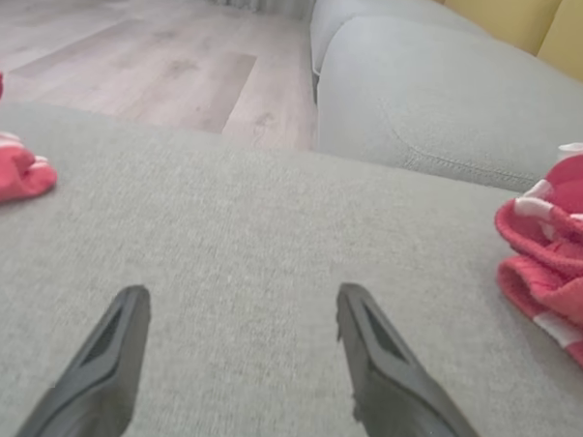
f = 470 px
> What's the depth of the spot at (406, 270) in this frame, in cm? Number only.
25.2
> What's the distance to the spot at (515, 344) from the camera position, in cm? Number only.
21.9
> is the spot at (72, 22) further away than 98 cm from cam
yes
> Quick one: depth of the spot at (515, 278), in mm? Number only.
248
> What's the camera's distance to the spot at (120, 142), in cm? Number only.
33.8
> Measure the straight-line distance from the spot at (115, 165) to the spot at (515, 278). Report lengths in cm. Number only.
24.1
